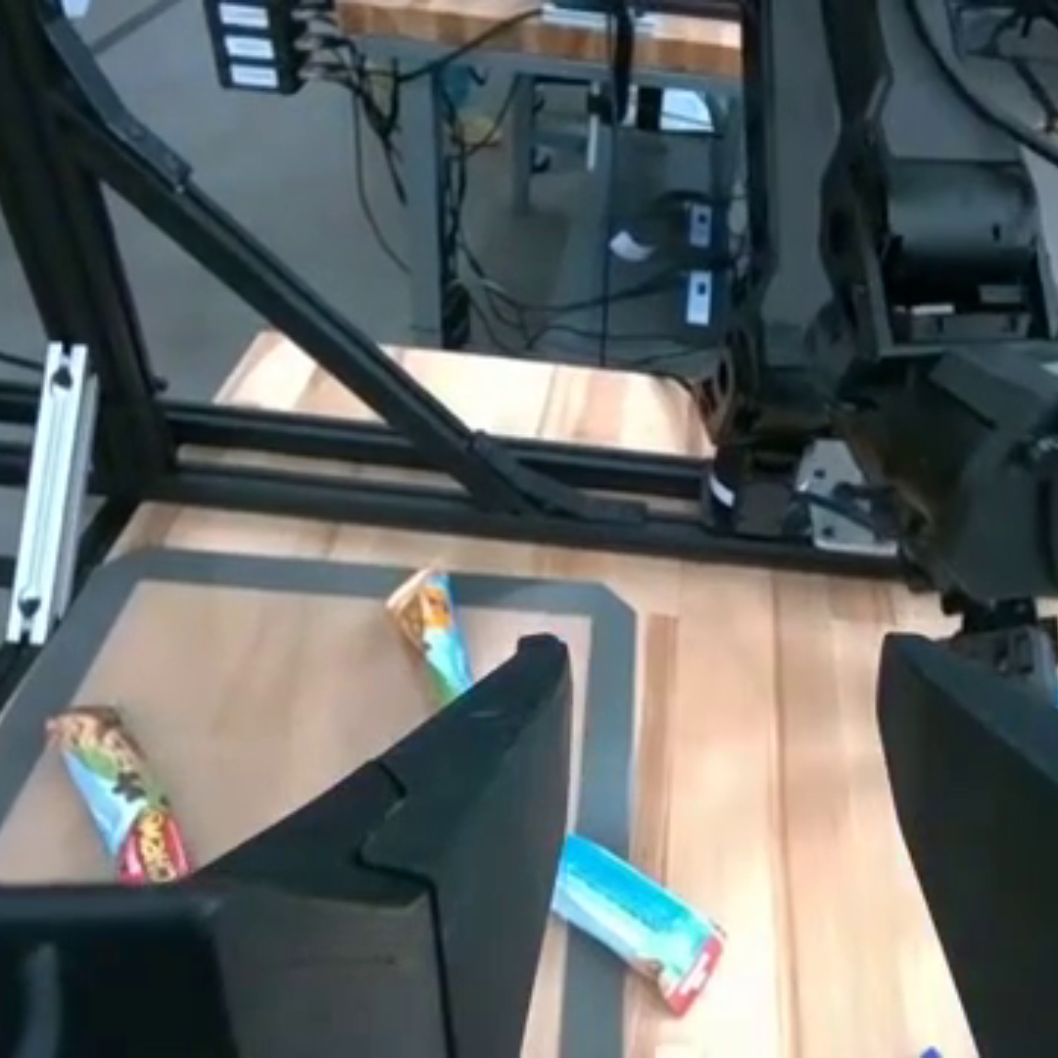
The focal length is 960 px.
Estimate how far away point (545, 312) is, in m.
1.96
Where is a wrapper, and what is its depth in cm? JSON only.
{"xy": [104, 759], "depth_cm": 40.6}
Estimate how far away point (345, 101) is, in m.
3.12
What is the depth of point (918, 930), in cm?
41.5
